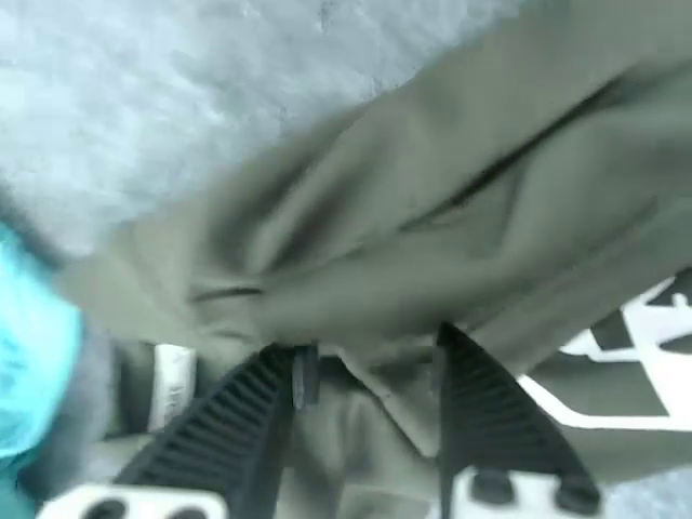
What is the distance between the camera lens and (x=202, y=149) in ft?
0.472

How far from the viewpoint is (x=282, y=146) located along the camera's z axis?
13.7 cm

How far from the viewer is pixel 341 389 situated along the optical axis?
0.495 feet

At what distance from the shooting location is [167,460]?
85 mm

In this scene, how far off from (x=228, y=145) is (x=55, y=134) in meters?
0.052

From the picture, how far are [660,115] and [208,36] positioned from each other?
11.7 cm

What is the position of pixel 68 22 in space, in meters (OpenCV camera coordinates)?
(-0.076, -0.066, 0.135)

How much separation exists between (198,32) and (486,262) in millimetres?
99

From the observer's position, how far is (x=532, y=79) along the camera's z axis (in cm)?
11.8

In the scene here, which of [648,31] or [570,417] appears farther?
[570,417]

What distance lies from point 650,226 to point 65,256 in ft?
0.567

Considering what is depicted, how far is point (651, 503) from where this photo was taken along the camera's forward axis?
17.0cm

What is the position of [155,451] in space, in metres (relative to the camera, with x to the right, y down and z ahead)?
(-0.033, 0.034, 0.086)

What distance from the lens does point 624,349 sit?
137 mm

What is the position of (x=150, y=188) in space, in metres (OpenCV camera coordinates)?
(-0.059, -0.022, 0.149)

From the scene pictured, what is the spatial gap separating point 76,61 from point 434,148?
0.103 m

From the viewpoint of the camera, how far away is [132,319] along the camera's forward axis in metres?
0.140

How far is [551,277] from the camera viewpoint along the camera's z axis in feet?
0.439

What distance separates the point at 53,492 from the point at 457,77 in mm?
208

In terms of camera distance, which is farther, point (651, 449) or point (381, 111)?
point (651, 449)
